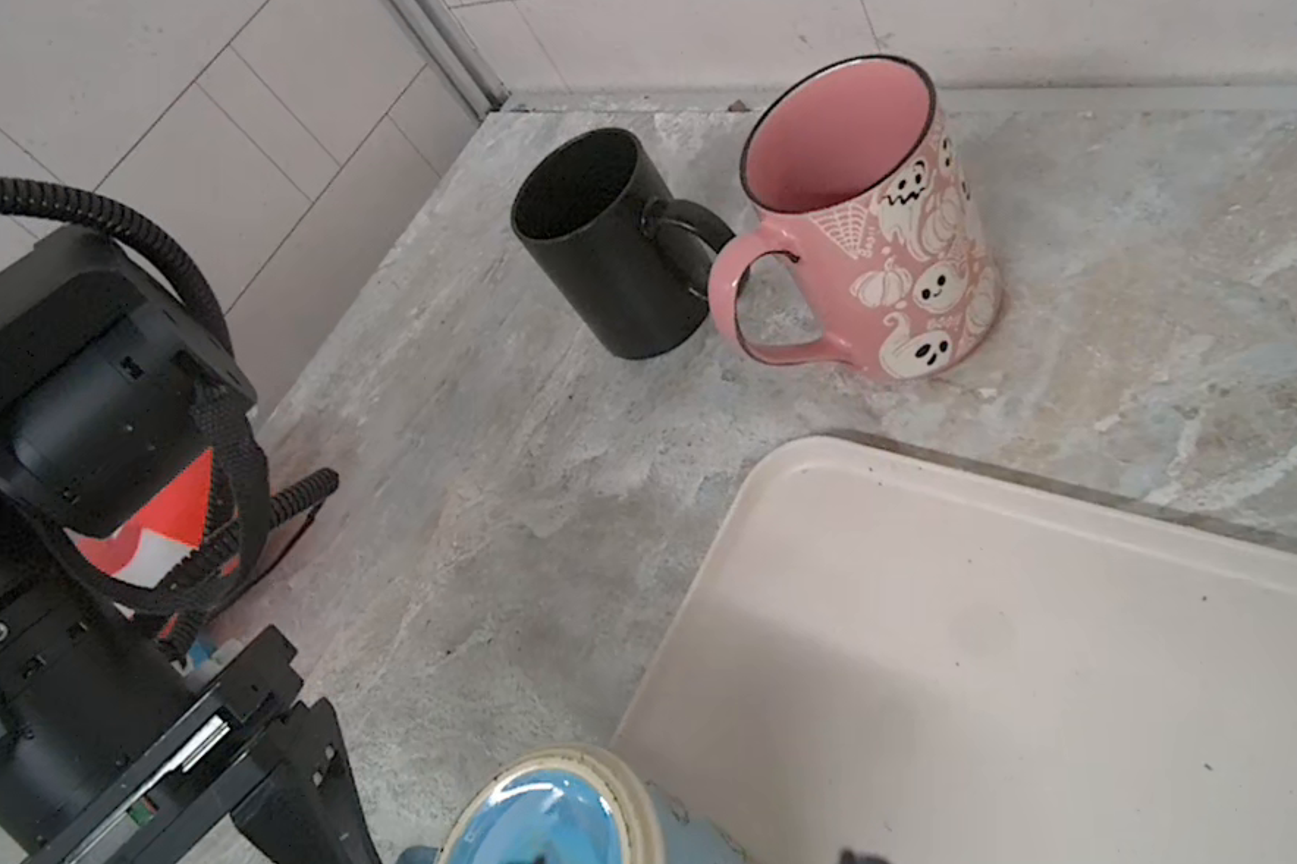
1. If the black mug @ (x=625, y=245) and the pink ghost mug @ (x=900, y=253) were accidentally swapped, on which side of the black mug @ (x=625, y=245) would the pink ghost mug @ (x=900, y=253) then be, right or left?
left
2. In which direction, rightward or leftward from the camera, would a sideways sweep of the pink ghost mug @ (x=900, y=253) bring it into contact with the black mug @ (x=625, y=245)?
leftward
